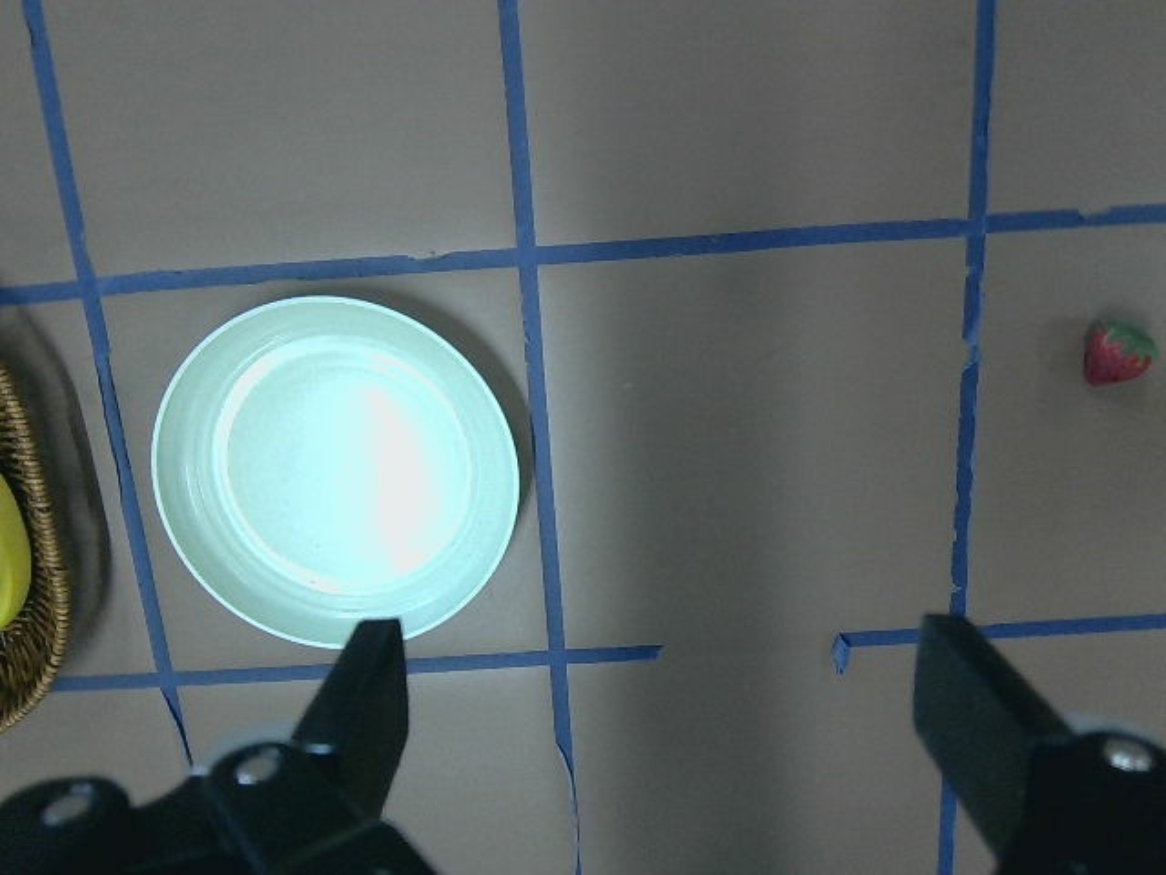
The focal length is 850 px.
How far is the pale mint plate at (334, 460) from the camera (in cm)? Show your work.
Physical size ≈ 19.5 cm
Edges: (155, 496), (512, 443)
Size in the image = √((512 − 155)² + (496 − 443)²) = 361 px
Depth = focal length × physical size / size in the image = 850 × 19.5 / 361 = 45.9 cm
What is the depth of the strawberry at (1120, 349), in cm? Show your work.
Physical size ≈ 3.0 cm
Edges: (1120, 323), (1120, 381)
Size in the image = 381 − 323 = 58 px
Depth = focal length × physical size / size in the image = 850 × 3.0 / 58 = 44.0 cm
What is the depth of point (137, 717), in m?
0.520
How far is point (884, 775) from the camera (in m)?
0.532
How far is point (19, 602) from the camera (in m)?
0.469
